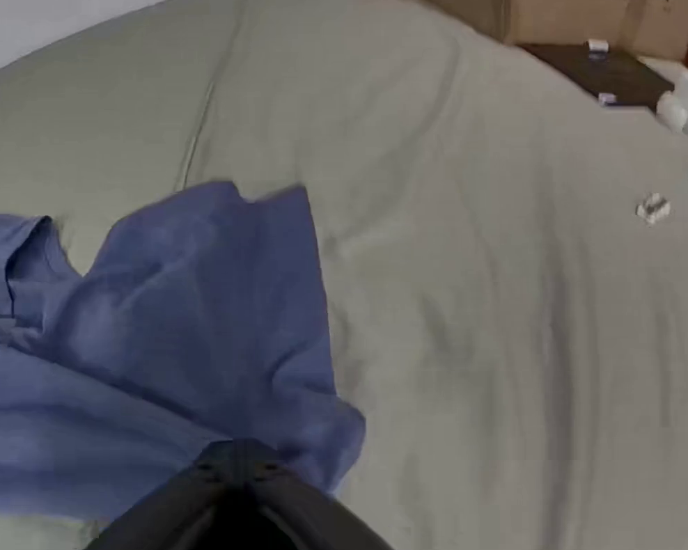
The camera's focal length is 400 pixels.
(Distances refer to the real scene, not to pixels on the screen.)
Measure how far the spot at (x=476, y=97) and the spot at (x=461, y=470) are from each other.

34.0 cm.

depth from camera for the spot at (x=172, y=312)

20.9 cm.

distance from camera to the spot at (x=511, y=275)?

24.2 cm.

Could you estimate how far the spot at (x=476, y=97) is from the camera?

37.0 cm.

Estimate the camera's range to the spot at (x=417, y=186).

28.8 cm.

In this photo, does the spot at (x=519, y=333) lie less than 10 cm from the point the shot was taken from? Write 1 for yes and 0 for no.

0

